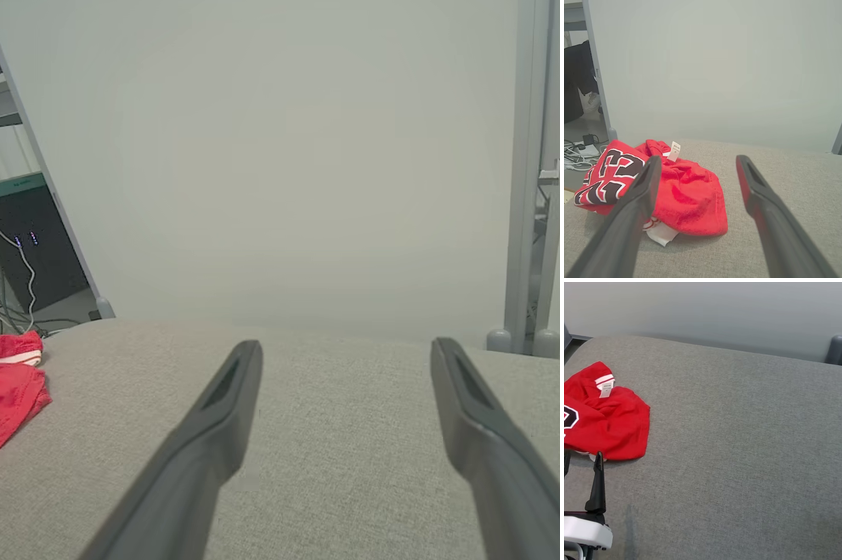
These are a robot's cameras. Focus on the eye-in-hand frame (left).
farther from camera: the surface at [117, 274] or the grey post at [531, 188]? surface at [117, 274]
Which one's further back, the surface at [53, 232] or the surface at [468, 238]? surface at [53, 232]
how about the surface at [331, 489], is it farther than 10 cm from the camera
Answer yes or no. yes
Say how much deeper the surface at [10, 294] sits than the surface at [235, 418]. (in centimetres) No need to be exact. Leave out the unit. 180
Checking: how far is the surface at [279, 532] from my camera right now? (in centimetres) No need to be exact. Leave out the unit. 25
Estimate, in the real 3D scene, the distance from the surface at [279, 532] to the grey post at [531, 188]. (in centimetres) No need to be exact. Leave out the unit. 55
what's the real distance the surface at [331, 489] to the surface at [468, 238]
(in centimetres) No need to be exact. Leave out the unit. 48
